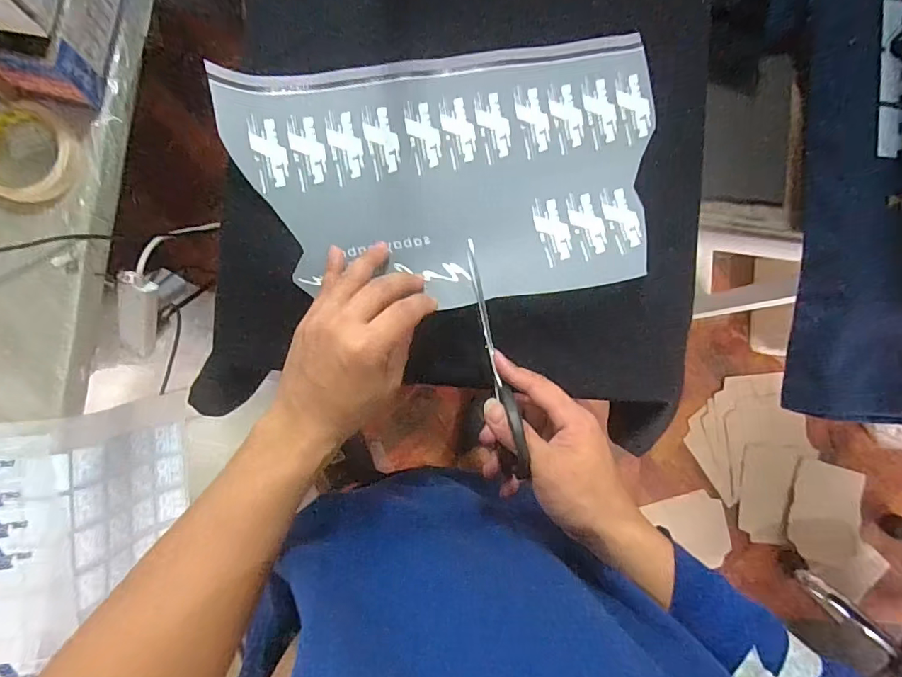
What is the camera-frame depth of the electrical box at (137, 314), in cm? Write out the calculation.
Opposite edges: (136, 273), (136, 356)
Real size across the line of sight ≈ 10.3 cm
Size in pixels = 356 − 273 = 83 px
Focal length ≈ 490 px
Distance = focal length × real size / size in pixels = 490 × 10.3 / 83 = 60.8 cm
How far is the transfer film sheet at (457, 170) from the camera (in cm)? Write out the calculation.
Opposite edges: (224, 148), (656, 119)
Real size across the line of sight ≈ 35.4 cm
Size in pixels = √((656 − 224)² + (148 − 119)²) = 433 px
Distance = focal length × real size / size in pixels = 490 × 35.4 / 433 = 40.1 cm
